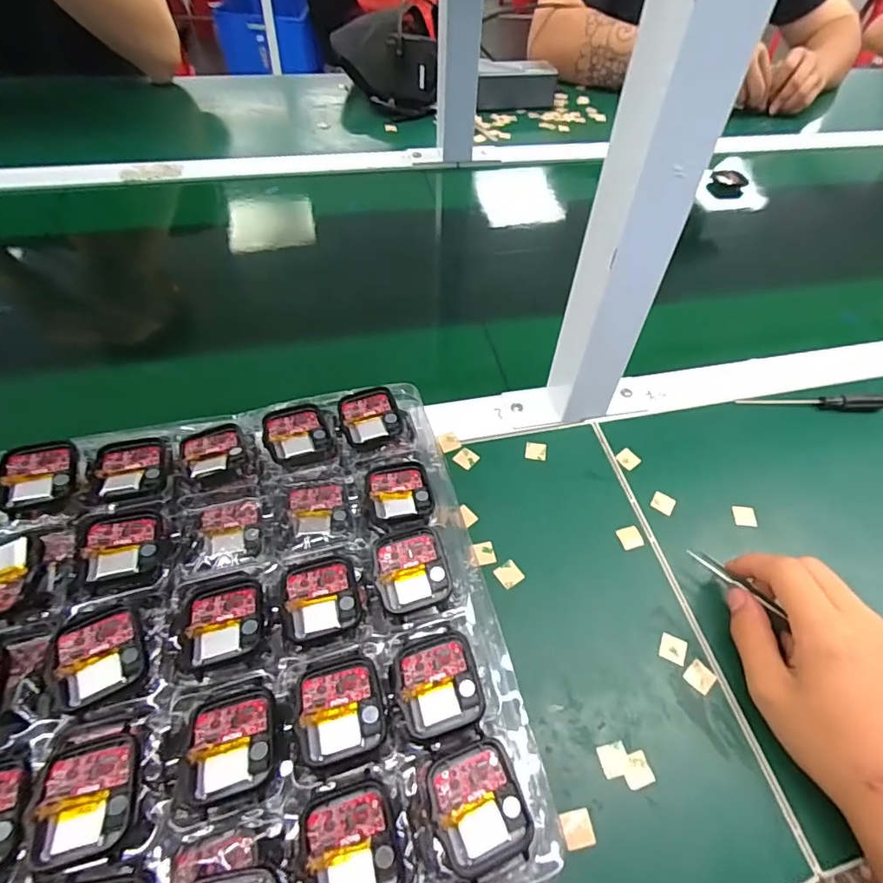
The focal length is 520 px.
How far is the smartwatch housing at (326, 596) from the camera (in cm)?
27.1
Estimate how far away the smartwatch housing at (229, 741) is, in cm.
23.0
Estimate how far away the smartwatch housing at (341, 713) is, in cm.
23.7
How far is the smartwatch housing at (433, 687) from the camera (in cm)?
24.7
